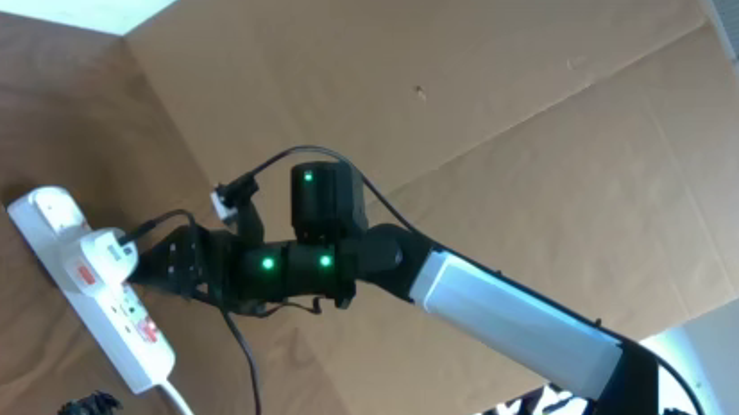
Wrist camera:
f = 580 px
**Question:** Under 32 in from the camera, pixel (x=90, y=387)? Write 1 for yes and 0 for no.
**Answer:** 1

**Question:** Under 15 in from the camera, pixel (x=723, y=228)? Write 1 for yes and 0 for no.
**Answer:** 0

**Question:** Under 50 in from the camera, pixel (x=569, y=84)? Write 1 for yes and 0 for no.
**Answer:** 1

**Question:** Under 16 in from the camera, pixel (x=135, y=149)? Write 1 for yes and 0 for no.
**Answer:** 0

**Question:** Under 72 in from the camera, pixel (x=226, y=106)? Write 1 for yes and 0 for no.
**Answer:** 1

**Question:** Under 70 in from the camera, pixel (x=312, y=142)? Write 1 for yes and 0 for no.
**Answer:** 1

